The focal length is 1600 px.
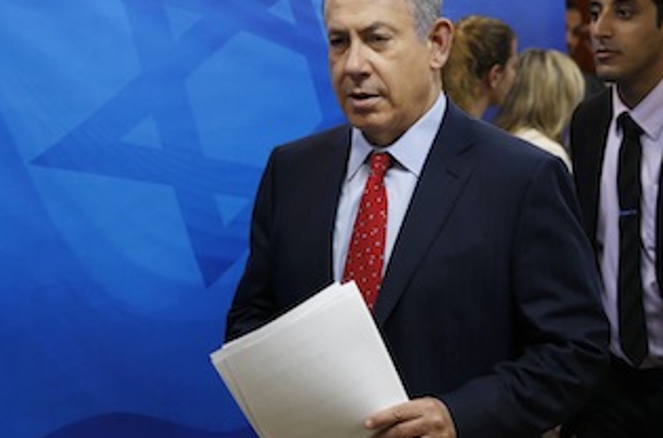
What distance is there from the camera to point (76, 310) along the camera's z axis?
4.00 m

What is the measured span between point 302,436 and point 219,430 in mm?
2006

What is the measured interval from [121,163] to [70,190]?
20 centimetres

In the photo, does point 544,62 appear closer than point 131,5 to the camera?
No

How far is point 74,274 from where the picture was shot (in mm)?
3984

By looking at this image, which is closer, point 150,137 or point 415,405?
point 415,405

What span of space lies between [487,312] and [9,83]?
153 cm

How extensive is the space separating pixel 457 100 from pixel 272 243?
2060 millimetres

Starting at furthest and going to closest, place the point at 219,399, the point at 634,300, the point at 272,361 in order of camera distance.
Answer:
the point at 219,399 > the point at 634,300 > the point at 272,361

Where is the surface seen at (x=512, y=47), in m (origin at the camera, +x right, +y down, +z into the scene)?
(0.56, -0.54, 4.95)

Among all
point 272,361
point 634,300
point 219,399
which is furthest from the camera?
point 219,399

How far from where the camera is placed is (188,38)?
14.3ft

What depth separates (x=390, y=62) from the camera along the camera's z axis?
9.00ft

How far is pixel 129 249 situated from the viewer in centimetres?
417

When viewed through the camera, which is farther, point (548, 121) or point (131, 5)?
point (548, 121)

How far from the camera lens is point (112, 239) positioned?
410cm

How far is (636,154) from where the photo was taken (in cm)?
394

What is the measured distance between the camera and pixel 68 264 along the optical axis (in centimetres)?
396

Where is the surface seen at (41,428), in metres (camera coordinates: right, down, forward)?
(-0.69, 0.50, 3.92)

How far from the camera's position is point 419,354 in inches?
107

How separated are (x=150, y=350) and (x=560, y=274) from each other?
176 centimetres

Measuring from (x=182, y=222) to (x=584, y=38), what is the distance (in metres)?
4.09

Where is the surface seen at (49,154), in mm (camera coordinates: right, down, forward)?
(-674, -155, 3893)
